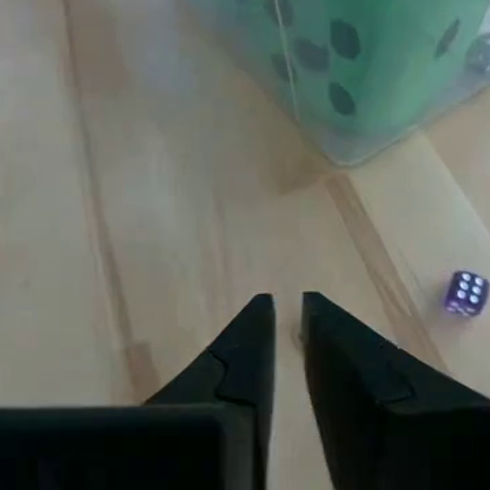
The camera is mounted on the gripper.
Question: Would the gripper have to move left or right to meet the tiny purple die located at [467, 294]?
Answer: right

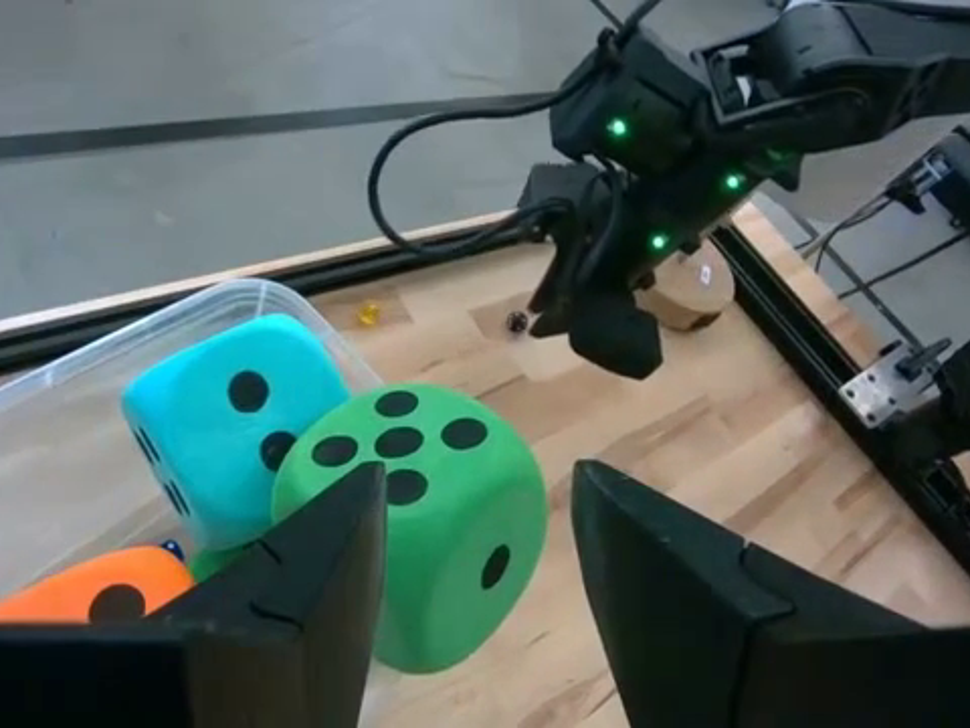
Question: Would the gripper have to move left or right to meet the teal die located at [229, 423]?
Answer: left

